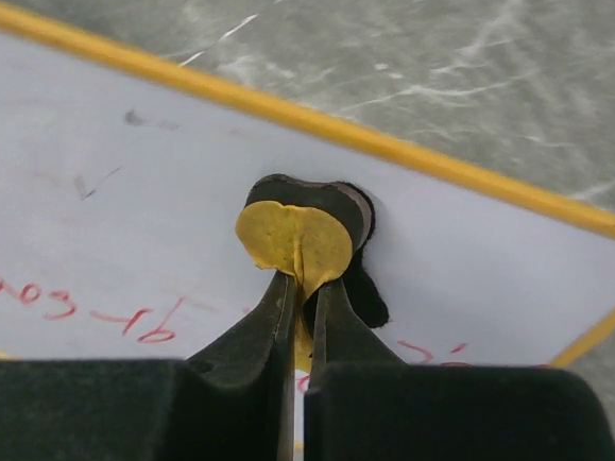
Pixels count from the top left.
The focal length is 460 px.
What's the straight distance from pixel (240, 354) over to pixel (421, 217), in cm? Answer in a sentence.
The vector from pixel (240, 354) to pixel (421, 217) has a length of 7.7 cm.
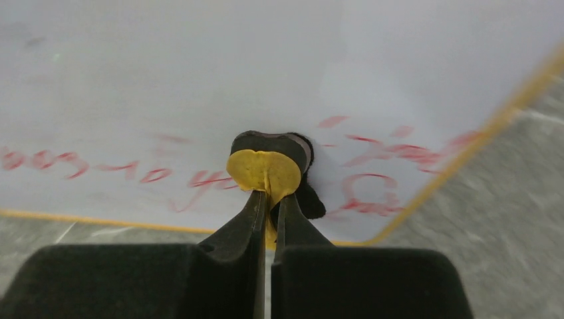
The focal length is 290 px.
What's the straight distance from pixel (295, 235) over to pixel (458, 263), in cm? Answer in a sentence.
The vector from pixel (295, 235) to pixel (458, 263) has a length of 22.6 cm.
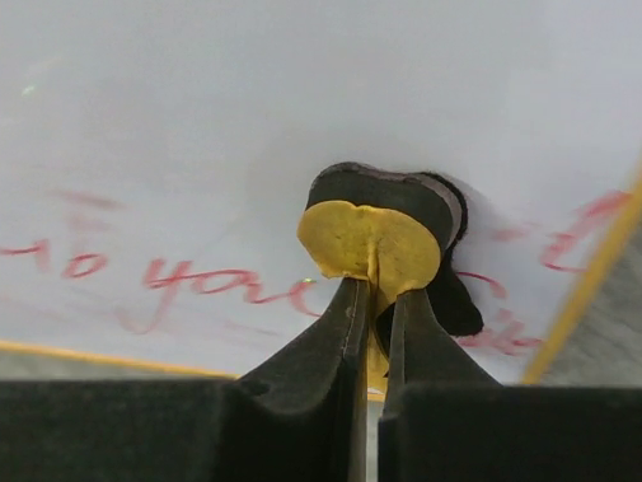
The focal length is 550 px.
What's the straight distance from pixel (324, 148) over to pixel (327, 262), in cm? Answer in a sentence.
The vector from pixel (324, 148) to pixel (327, 262) has a length of 3.0 cm.
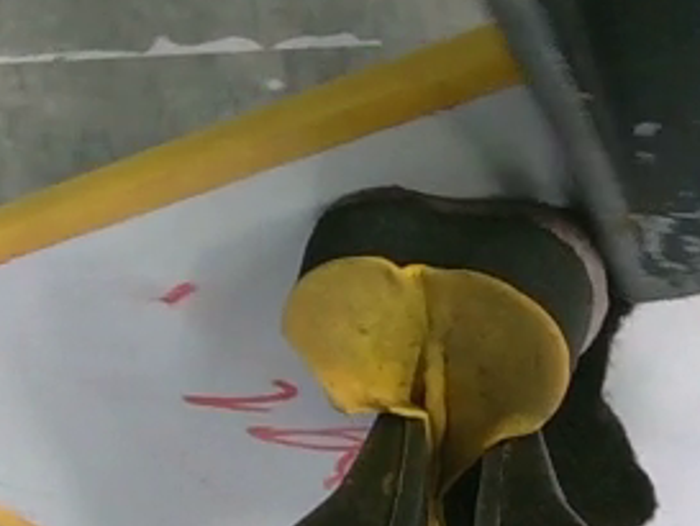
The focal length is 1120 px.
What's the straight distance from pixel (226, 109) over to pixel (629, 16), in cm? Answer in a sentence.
The vector from pixel (226, 109) to pixel (629, 16) has a length of 15.7 cm.
